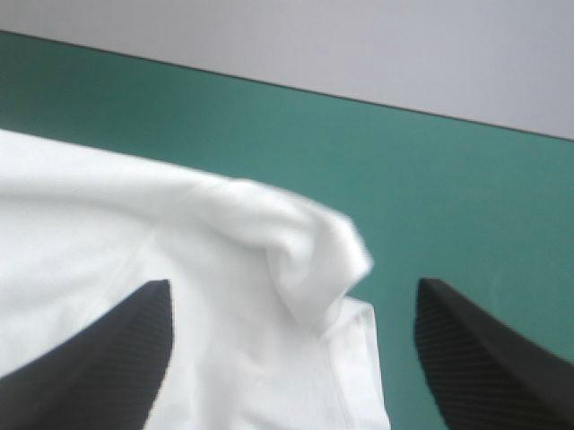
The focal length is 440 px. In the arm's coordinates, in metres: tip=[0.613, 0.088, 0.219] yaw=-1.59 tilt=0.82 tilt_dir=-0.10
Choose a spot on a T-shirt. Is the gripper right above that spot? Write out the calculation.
T-shirt: pixel (273, 351)
Where the gripper would land: (262, 360)
Offset right in the image ≈ 0.007 m
Offset up in the image ≈ 0.005 m
Image right, in the arm's axes = (cos(yaw), sin(yaw)) = (cos(-1.59), sin(-1.59)) = (-0.019, -1.000)
Image up, in the arm's axes = (-sin(yaw), cos(yaw)) = (1.000, -0.019)
Move = offset right * image right + offset up * image up = 0.007 * (-0.019, -1.000) + 0.005 * (1.000, -0.019) = (0.005, -0.007) m
Goal = tip + move = (0.613, 0.088) + (0.005, -0.007) = (0.618, 0.081) m
Length of the move = sqrt(0.005^2 + (-0.007)^2) = 0.009 m
Lined up (within 0.02 m)? 0.009 < 0.02, so yes
